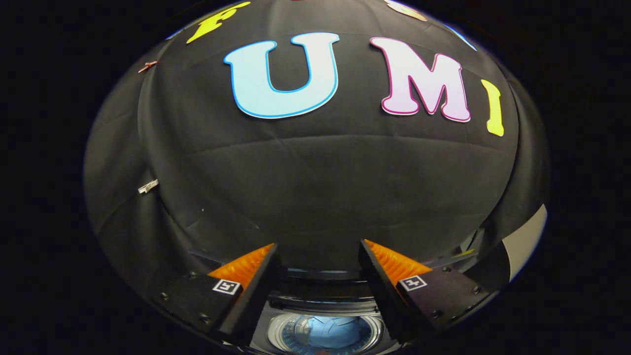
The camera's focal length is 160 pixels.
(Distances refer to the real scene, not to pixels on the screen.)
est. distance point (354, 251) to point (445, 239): 0.54 meters.
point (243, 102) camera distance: 0.35 meters.
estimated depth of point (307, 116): 0.38 meters.
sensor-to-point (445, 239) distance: 0.64 meters.
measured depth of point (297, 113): 0.38 meters.
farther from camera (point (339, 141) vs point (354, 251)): Point (354, 251).
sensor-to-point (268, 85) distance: 0.33 meters.
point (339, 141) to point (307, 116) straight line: 0.11 meters.
